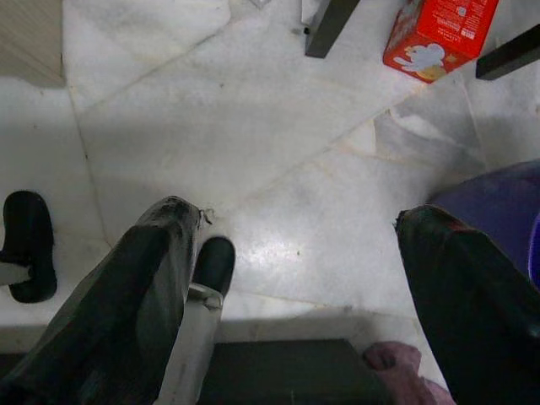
How far back from the lens is the red carton at (440, 33)? Reply in plain English. Roughly 538 millimetres from the viewpoint.
From the camera, how far is point (292, 213)? Reply in plain English. 642 millimetres or so.
Looking at this photo, would you say point (125, 139) is nearer to the camera than point (472, 318)? Nope
